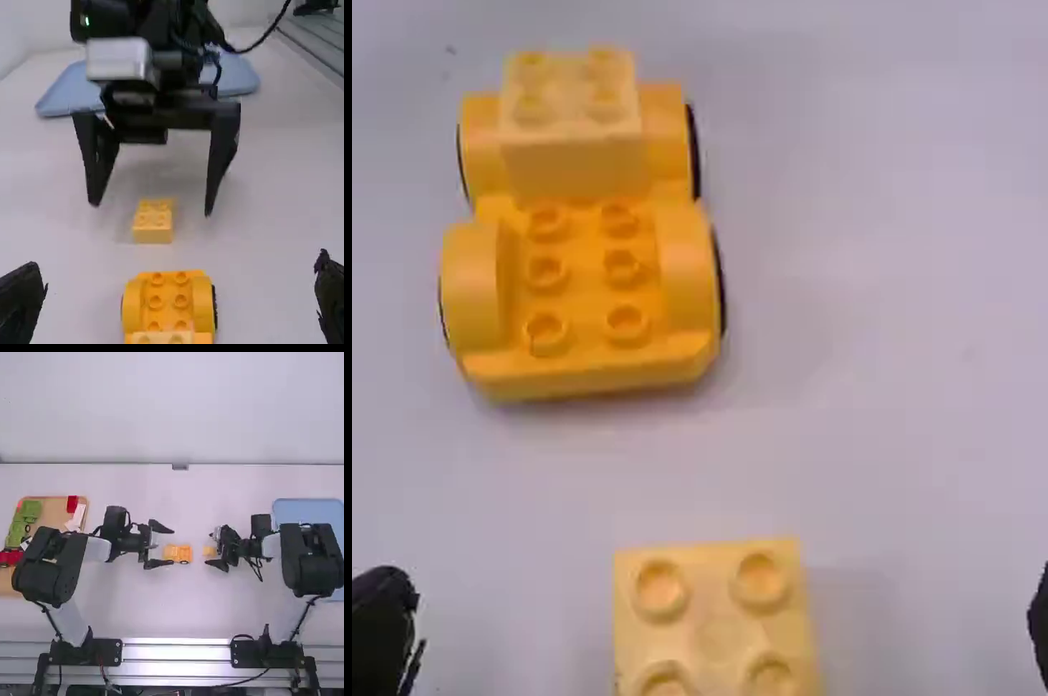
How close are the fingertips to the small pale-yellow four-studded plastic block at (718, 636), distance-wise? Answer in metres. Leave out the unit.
0.015

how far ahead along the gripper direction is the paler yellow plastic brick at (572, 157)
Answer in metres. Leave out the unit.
0.089

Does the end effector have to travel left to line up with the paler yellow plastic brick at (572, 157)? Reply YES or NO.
YES

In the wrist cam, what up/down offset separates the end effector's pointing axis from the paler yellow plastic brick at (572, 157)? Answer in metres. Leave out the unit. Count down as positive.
-0.050

